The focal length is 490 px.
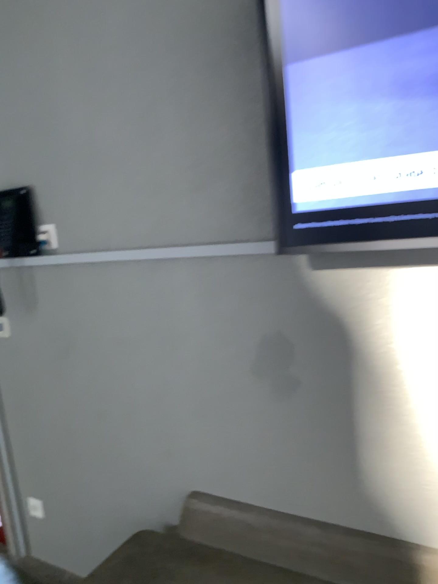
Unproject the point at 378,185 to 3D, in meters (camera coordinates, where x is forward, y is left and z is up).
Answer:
(1.08, -0.35, 0.23)

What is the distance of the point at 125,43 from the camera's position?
1458mm

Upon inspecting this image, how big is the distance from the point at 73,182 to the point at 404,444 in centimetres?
131

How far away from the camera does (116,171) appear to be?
1.57 meters

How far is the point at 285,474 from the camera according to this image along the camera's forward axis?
4.80 feet

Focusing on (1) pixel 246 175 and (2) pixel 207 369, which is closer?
(1) pixel 246 175

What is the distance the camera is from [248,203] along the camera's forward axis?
4.44ft

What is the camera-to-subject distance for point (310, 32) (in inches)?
43.6

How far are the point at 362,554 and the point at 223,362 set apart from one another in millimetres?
643

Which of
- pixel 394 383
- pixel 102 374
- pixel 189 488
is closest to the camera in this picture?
pixel 394 383

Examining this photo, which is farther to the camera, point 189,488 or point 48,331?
point 48,331

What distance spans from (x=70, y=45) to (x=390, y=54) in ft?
3.38

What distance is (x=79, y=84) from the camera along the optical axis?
1582 mm

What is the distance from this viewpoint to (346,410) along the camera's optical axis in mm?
1324

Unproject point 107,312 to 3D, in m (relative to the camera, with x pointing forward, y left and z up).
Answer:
(1.71, 0.39, -0.08)

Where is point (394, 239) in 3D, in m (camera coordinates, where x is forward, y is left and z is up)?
(1.08, -0.38, 0.11)

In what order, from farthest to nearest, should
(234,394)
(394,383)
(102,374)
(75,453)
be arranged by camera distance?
(75,453)
(102,374)
(234,394)
(394,383)

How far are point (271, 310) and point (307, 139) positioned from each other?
47 centimetres

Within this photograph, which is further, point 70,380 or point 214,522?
point 70,380

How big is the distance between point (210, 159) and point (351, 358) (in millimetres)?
670

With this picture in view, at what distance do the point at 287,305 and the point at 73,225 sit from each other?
2.73 feet

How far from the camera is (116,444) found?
182cm

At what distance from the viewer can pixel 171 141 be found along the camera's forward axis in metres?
1.45
